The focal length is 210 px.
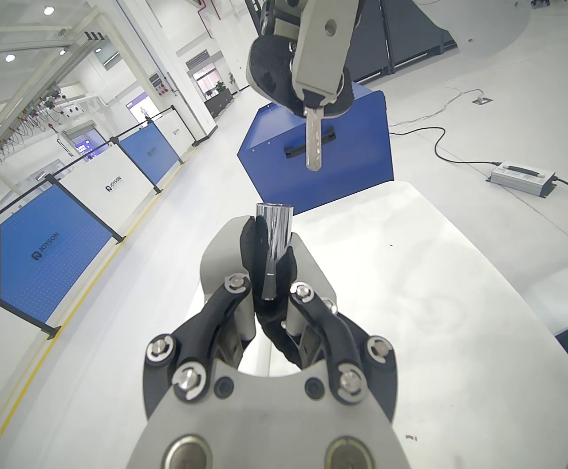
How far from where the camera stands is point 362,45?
299.3 centimetres

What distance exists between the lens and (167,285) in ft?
5.875

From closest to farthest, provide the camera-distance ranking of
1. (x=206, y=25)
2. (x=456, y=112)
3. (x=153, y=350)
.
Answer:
(x=153, y=350)
(x=456, y=112)
(x=206, y=25)

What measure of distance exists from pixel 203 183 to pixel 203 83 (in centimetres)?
488.9

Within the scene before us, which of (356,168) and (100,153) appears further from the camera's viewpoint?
(100,153)

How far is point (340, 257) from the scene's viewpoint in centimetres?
46.2

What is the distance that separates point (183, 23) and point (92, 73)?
2717 mm

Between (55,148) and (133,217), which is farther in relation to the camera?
(55,148)

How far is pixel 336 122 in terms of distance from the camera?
21.22 inches

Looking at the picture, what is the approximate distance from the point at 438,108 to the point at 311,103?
8.749ft

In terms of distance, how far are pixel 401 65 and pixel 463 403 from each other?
4711 mm

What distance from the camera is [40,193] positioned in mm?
2323

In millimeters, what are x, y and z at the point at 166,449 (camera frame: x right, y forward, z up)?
(-26, 47, -51)

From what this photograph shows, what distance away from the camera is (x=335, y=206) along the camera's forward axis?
0.594m

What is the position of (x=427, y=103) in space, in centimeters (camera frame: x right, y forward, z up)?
(160.1, 207.0, 138.9)

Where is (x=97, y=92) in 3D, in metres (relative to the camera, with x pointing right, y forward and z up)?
(-4.678, 5.313, 3.919)

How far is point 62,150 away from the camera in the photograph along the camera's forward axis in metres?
5.001

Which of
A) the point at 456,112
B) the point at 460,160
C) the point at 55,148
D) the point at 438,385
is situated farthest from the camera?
the point at 55,148

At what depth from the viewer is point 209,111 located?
634.3 centimetres

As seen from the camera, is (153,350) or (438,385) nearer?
(153,350)

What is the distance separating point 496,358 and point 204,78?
26.362 feet

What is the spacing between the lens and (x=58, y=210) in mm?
2460

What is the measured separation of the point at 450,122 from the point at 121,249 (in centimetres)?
395.9
